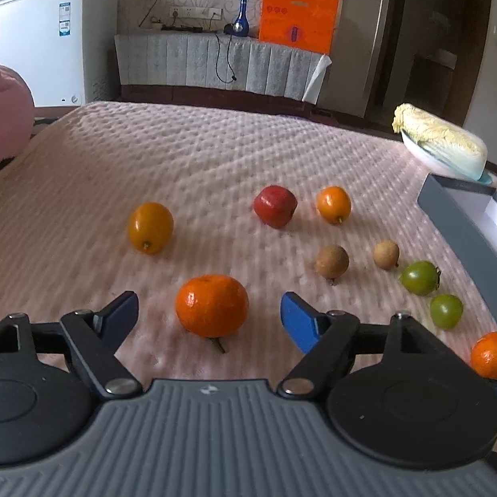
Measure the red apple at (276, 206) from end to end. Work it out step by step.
Real span ≈ 3.4 cm
Edges: (259, 193), (291, 218)
Span in the image = √((291 - 259)² + (218 - 193)²) = 41 px
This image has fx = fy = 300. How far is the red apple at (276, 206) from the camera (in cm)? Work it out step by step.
Distance from the camera = focal length · real span / span in the image = 300 · 3.4 / 41 = 24.9 cm
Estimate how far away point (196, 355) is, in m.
0.156
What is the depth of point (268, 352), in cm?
16.0
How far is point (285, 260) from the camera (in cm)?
22.0
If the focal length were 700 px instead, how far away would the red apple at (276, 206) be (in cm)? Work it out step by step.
Distance from the camera = focal length · real span / span in the image = 700 · 3.4 / 41 = 58.0 cm
